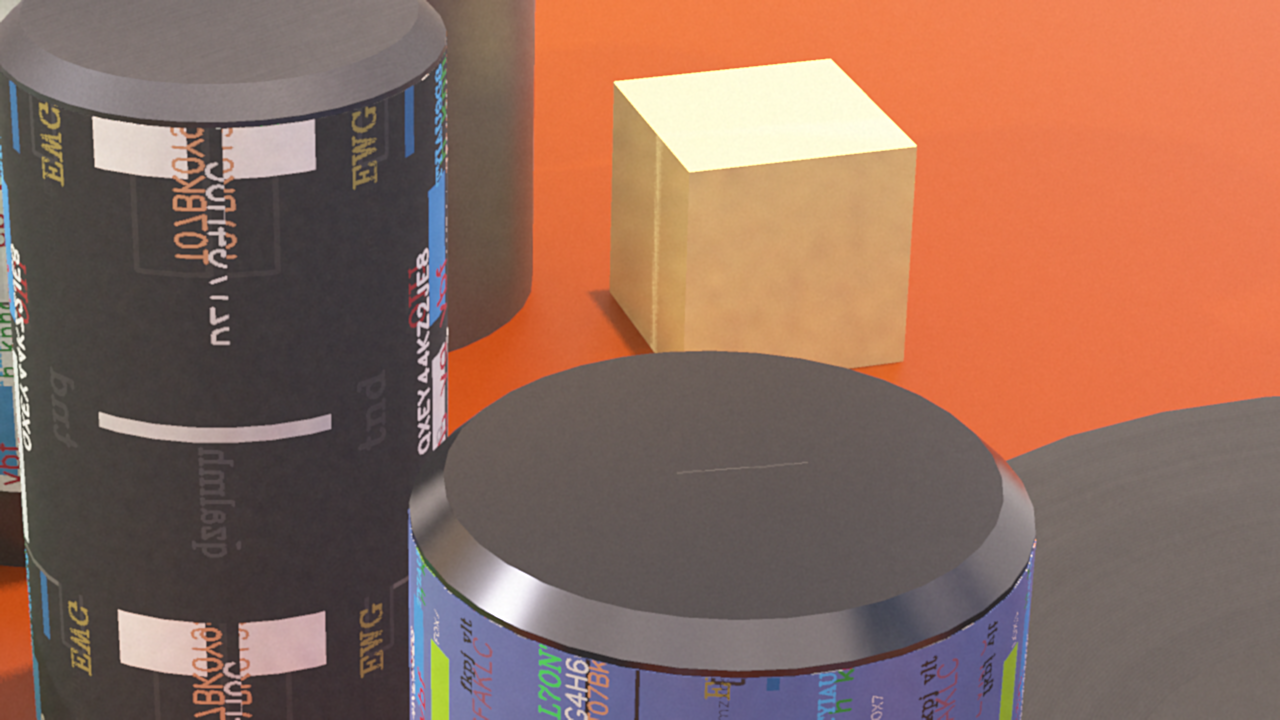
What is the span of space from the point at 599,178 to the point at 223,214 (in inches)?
10.91

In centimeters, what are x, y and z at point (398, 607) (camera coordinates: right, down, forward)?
(-3.7, 3.8, 53.4)

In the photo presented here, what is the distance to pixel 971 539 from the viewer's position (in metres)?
0.40

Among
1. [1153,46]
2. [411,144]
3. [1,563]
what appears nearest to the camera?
[411,144]

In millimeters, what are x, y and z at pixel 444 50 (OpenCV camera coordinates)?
(-29, -45, 512)

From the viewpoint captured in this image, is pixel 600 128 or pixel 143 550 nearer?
pixel 143 550

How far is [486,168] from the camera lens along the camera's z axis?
0.68 meters

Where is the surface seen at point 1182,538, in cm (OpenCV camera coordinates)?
(9.3, 3.1, 60.1)

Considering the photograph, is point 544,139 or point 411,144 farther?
point 544,139

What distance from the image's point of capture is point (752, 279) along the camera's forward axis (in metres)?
0.67

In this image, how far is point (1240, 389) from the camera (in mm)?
679

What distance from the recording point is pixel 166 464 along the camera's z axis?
0.51 m

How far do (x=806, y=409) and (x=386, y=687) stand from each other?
0.434 feet

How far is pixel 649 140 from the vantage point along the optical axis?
674 millimetres

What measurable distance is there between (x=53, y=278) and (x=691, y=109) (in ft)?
0.66

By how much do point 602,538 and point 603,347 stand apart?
11.45 inches

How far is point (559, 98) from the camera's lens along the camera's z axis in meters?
0.80

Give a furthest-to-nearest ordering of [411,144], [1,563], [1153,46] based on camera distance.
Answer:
[1153,46] > [1,563] > [411,144]

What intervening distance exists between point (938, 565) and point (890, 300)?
286 mm

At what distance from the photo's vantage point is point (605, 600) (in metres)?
0.39

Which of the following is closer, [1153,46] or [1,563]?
[1,563]

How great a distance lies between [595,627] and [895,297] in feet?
0.99

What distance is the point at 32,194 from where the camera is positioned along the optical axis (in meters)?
0.50
